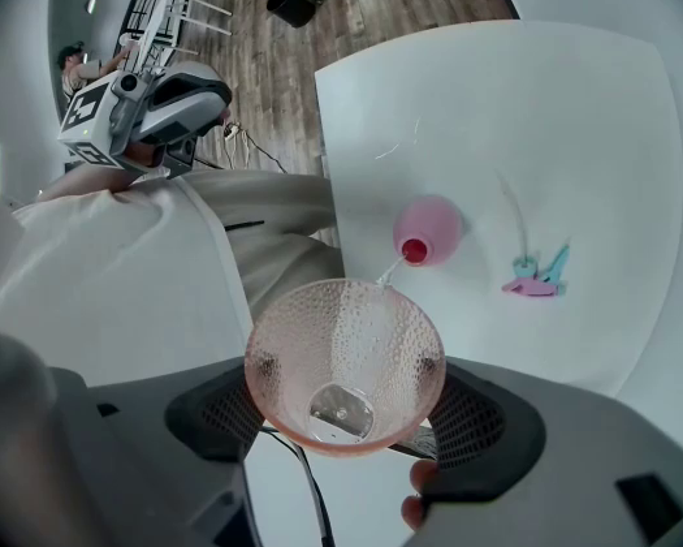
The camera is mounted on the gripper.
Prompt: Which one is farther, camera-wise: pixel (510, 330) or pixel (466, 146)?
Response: pixel (510, 330)

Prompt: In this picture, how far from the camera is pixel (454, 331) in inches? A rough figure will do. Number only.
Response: 12

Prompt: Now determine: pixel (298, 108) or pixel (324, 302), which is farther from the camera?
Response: pixel (298, 108)

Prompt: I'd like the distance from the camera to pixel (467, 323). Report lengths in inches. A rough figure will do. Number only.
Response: 12

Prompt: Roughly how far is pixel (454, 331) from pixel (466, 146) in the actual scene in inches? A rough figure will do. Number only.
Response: 12

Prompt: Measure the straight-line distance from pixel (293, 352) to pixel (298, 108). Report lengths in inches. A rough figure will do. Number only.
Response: 61

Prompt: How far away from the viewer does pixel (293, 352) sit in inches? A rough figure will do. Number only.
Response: 3

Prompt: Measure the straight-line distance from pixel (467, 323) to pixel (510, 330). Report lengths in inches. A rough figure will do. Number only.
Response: 3

